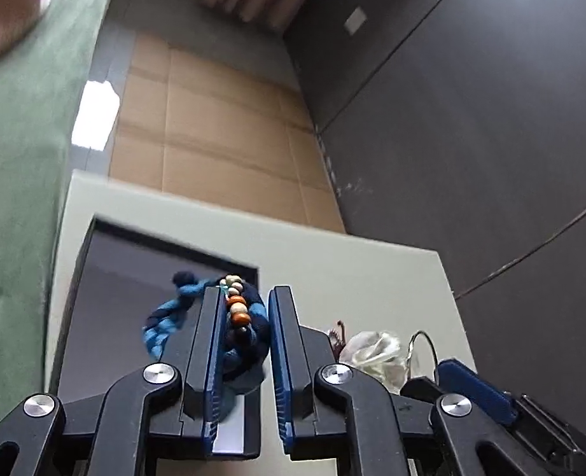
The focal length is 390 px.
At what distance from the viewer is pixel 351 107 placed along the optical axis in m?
1.231

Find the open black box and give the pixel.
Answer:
(139,282)

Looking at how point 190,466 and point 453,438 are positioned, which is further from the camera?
point 190,466

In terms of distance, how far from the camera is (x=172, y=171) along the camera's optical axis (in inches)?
35.68

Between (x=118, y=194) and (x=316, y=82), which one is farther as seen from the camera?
(x=316, y=82)

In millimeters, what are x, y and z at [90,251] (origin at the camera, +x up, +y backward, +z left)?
(-9, -190, 108)

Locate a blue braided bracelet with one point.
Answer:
(234,315)

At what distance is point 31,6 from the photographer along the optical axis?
0.877ft

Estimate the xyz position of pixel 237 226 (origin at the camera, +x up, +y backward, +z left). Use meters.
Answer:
(0.009, -0.330, 0.047)

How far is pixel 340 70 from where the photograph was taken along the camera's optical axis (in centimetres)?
130.3

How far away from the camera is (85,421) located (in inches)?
2.67

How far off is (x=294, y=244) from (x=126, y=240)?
0.181 m

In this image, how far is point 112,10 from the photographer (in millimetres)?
1088

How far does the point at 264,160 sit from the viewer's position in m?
1.134

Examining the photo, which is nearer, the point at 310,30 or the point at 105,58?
the point at 105,58

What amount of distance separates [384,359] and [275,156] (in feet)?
3.093

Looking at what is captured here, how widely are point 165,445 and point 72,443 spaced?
20mm

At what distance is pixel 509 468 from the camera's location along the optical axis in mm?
59

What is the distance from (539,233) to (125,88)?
107.6cm
